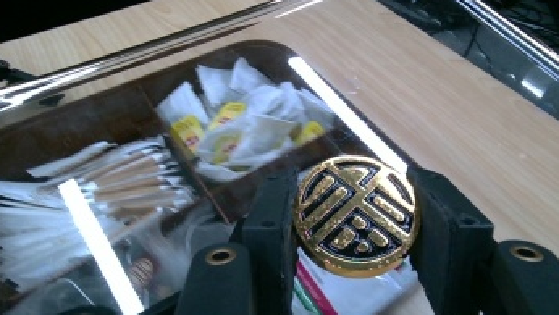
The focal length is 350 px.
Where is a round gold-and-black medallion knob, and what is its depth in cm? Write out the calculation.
Position in the image: (356, 215)
Edge pixels: (357, 155), (357, 277)
Size in the image = 277 - 155 = 122 px
Real size ~ 3.3 cm
Depth = focal length * real size / size in the image = 350 * 3.3 / 122 = 9.5 cm
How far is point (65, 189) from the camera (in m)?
0.25
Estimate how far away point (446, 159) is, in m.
0.33
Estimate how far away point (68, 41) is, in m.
0.41
